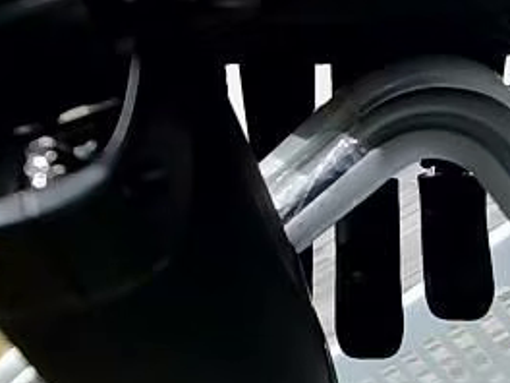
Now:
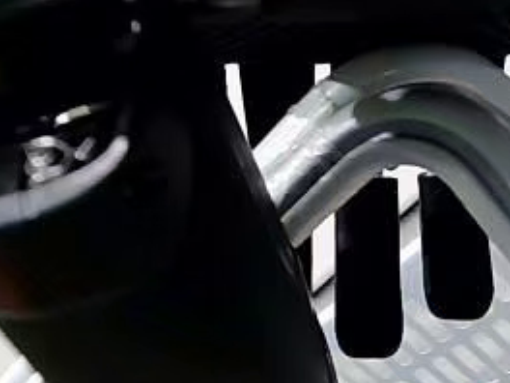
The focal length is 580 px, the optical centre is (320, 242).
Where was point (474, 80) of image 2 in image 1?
on the gripper
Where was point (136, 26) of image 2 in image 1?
on the gripper
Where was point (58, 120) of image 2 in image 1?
on the gripper
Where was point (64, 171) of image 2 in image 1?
on the gripper
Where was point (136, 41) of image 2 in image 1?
on the gripper
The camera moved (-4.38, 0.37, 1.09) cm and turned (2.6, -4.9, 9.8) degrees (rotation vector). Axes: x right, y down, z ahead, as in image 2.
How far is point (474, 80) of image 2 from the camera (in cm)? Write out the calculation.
Same point in image 1: it moves with the camera, so can't triangulate
Depth by eye: about 7.2 cm
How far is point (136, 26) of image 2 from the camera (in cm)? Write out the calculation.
Same point in image 1: it moves with the camera, so can't triangulate
Depth by eye: about 5.2 cm
